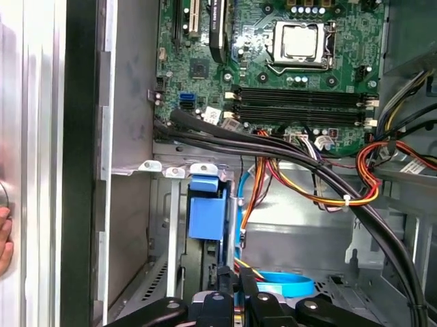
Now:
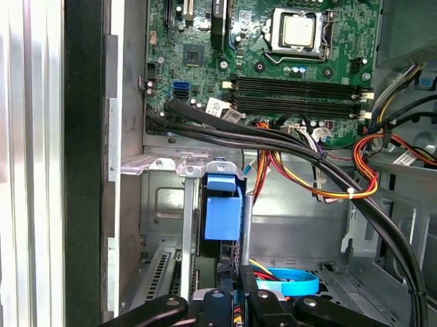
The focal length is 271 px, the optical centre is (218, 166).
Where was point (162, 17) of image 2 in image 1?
[171, 35]
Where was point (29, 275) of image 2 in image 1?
[49, 272]
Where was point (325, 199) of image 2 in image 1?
[327, 208]
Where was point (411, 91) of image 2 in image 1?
[422, 98]
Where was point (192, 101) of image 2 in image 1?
[197, 111]
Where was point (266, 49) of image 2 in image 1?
[269, 60]
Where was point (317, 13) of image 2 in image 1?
[319, 25]
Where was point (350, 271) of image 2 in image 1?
[360, 285]
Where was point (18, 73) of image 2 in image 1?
[46, 89]
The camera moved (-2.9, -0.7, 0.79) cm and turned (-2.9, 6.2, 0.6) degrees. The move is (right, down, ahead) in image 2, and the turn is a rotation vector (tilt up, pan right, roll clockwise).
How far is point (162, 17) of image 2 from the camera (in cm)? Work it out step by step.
In image 1: (171, 35)
Lens distortion: small
With the camera's turn undone = (171, 35) rotated by (2.9, -6.2, -0.6) degrees = (137, 15)
Parallax in x = 137 - 162 = -25 px
Pixels from centre = 137 - 218 = -81 px
Depth = (focal length * move right - pixels from centre * move ahead) / parallax = (271 * (-2.9) - (-81) * 0.79) / (-25) = (-785.9 - (-63.99)) / (-25) = -721.91 / (-25) = 28.9 cm
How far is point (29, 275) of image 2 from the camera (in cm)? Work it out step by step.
In image 1: (49, 272)
Lens distortion: small
With the camera's turn undone = (49, 272) rotated by (2.9, -6.2, -0.6) degrees = (10, 266)
Parallax in x = 10 - 29 = -19 px
Pixels from centre = 10 - 218 = -208 px
Depth = (focal length * move right - pixels from centre * move ahead) / parallax = (271 * (-2.9) - (-208) * 0.79) / (-19) = (-785.9 - (-164.32)) / (-19) = -621.58 / (-19) = 32.7 cm
